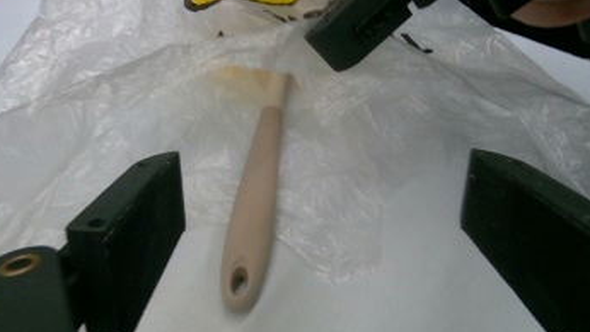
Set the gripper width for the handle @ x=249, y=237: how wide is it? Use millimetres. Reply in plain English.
Side to side, the width of the handle @ x=249, y=237 is about 21 millimetres.
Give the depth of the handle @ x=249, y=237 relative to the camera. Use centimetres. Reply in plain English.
Relative to the camera, the handle @ x=249, y=237 sits at a depth of 18.5 centimetres.
